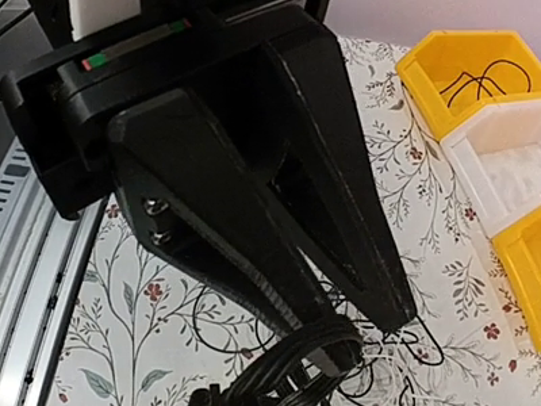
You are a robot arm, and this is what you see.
<question>distance camera the white bin at column 528, row 163
I need it in meters. A rough figure will do. Number only.</question>
<answer>0.50</answer>
<question>I need to know if the yellow bin at column 474, row 79 is closer than 1 m to the camera.</question>
<answer>yes</answer>
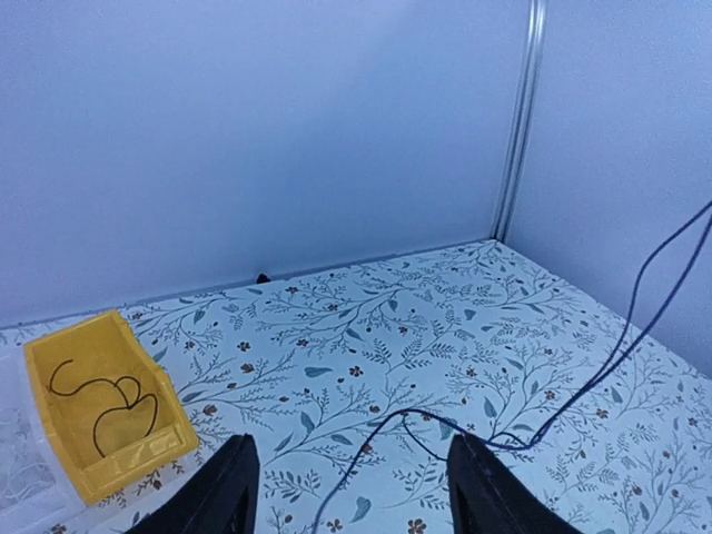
<question>distance camera pixel column 304, row 428
I need it in meters. A rough figure will do. Number only.</question>
<answer>0.35</answer>
<question>I need to know if pixel column 517, row 277 is closer than 1 m to the camera.</question>
<answer>yes</answer>
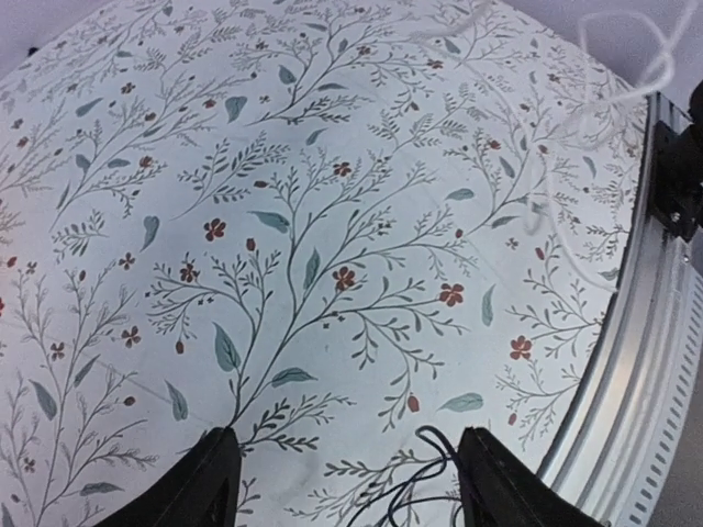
<question>distance camera pixel column 622, row 35
I need it in meters. A rough figure will do. Number only.</question>
<answer>0.41</answer>
<question>I need to know if the floral tablecloth at column 330, row 220 is closer than 0.53 m to the camera.</question>
<answer>yes</answer>
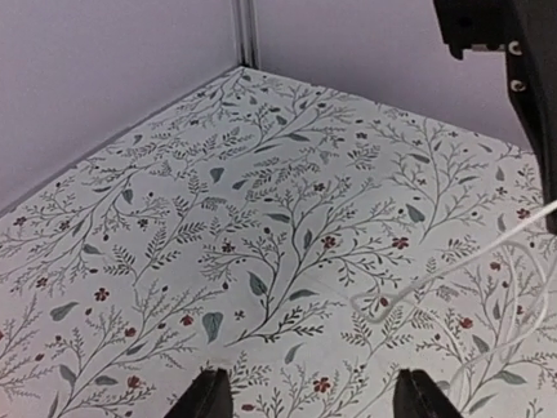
<question>distance camera pixel column 58, row 307
I need it in meters. A rough figure will do. Number only.</question>
<answer>0.41</answer>
<question>I need to know if pixel column 404, row 238 is closer than 0.2 m to the camera.</question>
<answer>no</answer>
